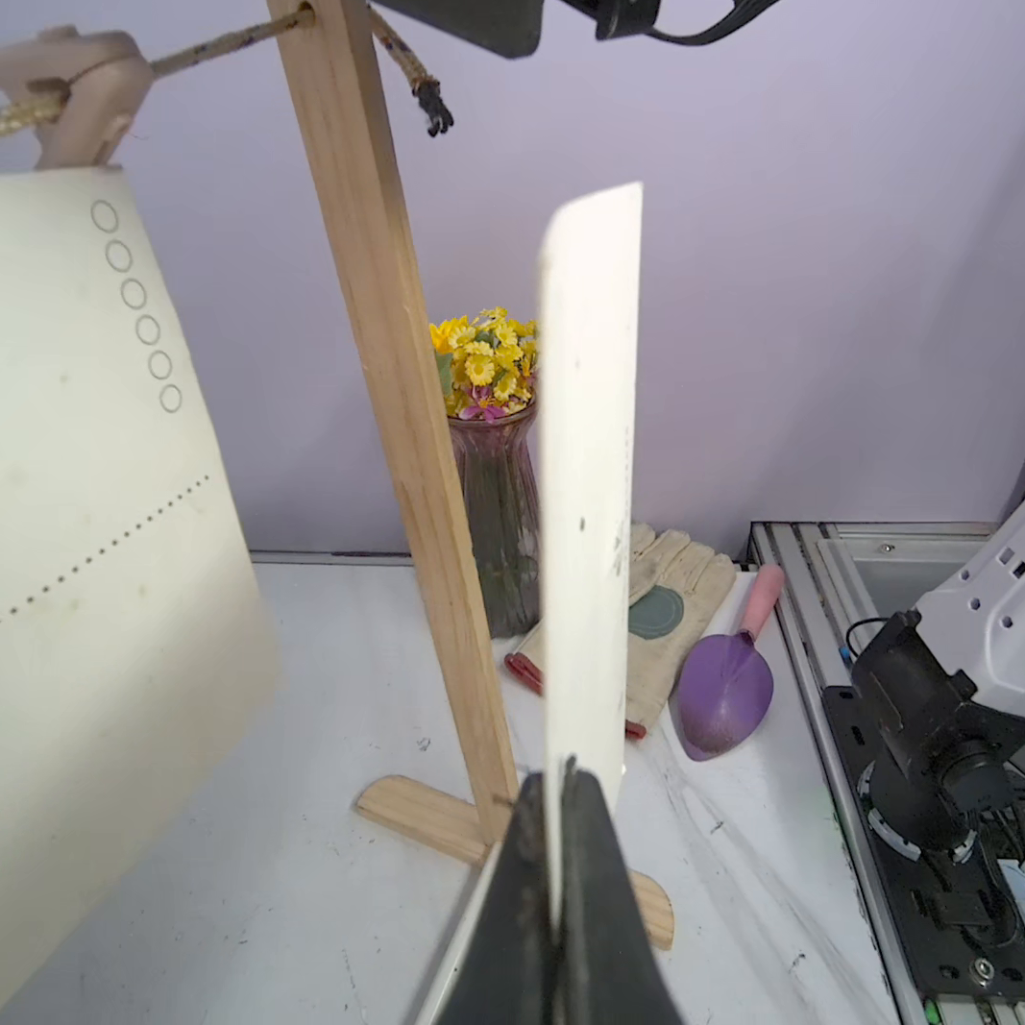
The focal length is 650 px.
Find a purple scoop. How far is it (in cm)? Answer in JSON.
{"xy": [726, 678], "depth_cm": 52.3}
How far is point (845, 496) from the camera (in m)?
0.709
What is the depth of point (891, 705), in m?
0.390
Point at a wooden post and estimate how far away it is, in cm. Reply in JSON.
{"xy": [329, 58], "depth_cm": 19.4}
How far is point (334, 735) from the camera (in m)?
0.513
